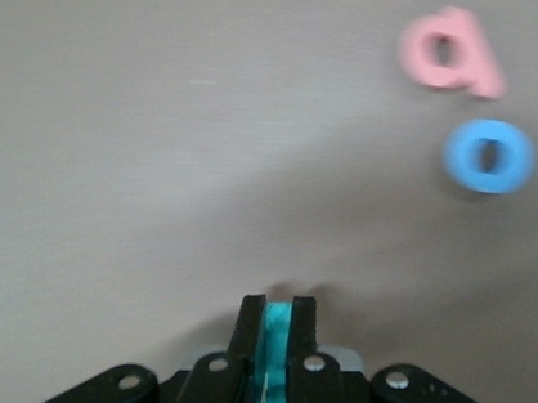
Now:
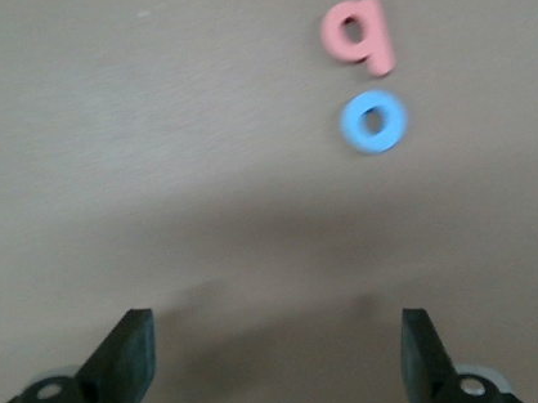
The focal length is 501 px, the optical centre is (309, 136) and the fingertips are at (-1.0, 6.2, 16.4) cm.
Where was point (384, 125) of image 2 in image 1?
[505, 163]
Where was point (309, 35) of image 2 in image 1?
[390, 63]
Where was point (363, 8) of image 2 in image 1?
[453, 23]
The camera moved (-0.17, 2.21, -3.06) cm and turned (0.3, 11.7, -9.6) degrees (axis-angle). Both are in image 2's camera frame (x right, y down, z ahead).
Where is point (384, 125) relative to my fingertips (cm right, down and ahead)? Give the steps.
Same point in image 1: (505, 163)
Lens distortion: small
With the camera's turn undone = (505, 163) rotated by (-0.3, -11.7, 9.6) degrees = (388, 186)
Shift in y = 186 - 125 = 61 px
Pixels from centre = 186 - 136 = 50 px
Depth = (focal length × move down - pixels from centre × move ahead) / shift = (501 × 2.21 - 50 × (-3.06)) / 61 = (1107.21 - (-153)) / 61 = 1260.21 / 61 = 20.7 cm
Right of the camera = (x - centre x) × depth / focal length = (384 - 309) × 20.7 / 501 = 3.1 cm
Down from the camera = (y - centre y) × depth / focal length = (125 - 136) × 20.7 / 501 = -0.5 cm
Offset = (right, down, depth) - fingertips = (3.1, -0.5, 20.7) - (-1.0, 6.2, 16.4) = (4.1, -6.7, 4.3) cm
Is that point where the fingertips would close? no
